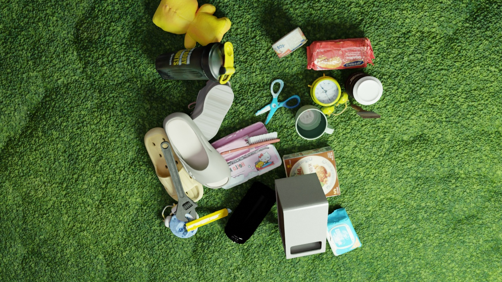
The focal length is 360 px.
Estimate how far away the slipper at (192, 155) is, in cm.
98.9
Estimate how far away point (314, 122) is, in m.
0.941
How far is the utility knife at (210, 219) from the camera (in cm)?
110.1
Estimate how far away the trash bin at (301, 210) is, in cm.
101.1
